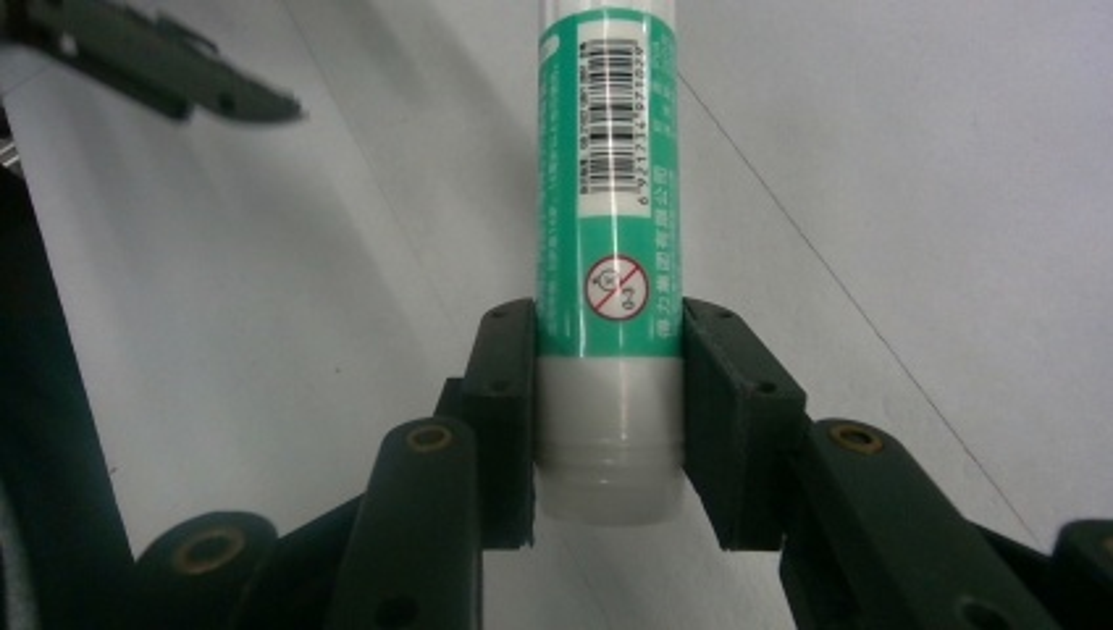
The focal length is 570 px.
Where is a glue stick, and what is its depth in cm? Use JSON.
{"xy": [607, 234], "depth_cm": 7.6}
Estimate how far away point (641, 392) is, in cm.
7.6
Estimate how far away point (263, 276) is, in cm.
16.8
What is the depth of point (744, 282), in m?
0.14
